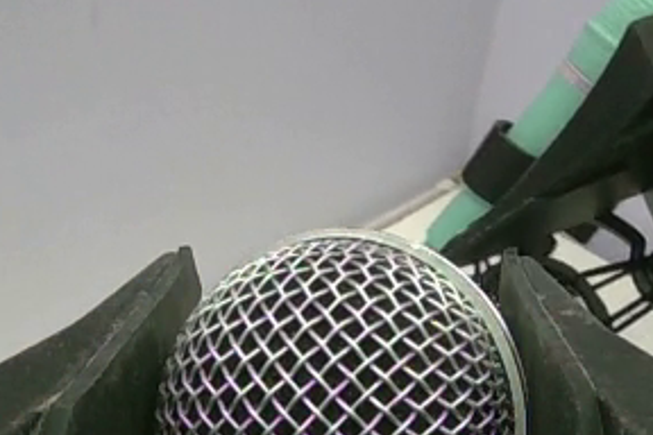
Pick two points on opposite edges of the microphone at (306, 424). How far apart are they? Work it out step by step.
True size ≈ 4.5 cm
Edge pixels: (157, 424), (524, 424)
Size in pixels = 524 - 157 = 367 px
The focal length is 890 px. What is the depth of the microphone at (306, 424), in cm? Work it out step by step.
Distance = focal length * true size / size in pixels = 890 * 4.5 / 367 = 10.9 cm
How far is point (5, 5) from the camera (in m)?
0.57
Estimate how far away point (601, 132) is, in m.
0.28
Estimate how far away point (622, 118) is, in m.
0.27
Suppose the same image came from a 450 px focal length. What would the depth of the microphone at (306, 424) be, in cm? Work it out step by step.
Distance = focal length * true size / size in pixels = 450 * 4.5 / 367 = 5.5 cm
